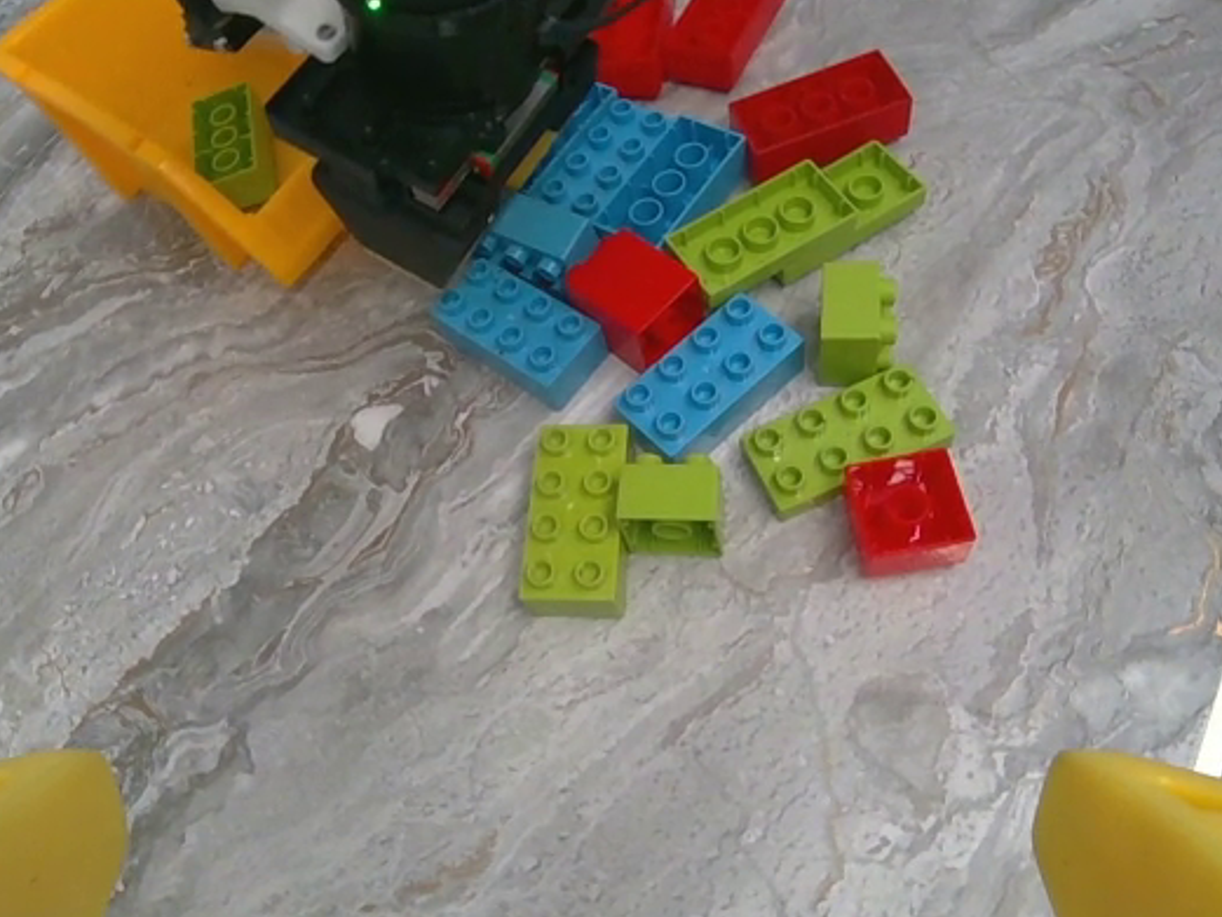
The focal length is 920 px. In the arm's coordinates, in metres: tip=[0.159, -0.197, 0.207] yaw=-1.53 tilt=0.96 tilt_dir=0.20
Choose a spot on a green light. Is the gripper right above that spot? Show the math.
Green light: at (371, 3)
Going straight down, the gripper lands at: (735, 902)
Gap right in the image ≈ -0.064 m
Gap up in the image ≈ 0.204 m
Image right, in the arm's axes = (cos(yaw), sin(yaw)) = (cos(-1.53), sin(-1.53)) = (0.041, -0.999)
Image up, in the arm's axes = (-sin(yaw), cos(yaw)) = (0.999, 0.041)
Move = gap right * image right + gap up * image up = -0.064 * (0.041, -0.999) + 0.204 * (0.999, 0.041) = (0.201, 0.072) m
Target = tip + move = (0.159, -0.197) + (0.201, 0.072) = (0.360, -0.125) m
Distance to move = sqrt(0.201^2 + 0.072^2) = 0.214 m
Lined up (within 0.02 m)? 0.214 >= 0.02, so no
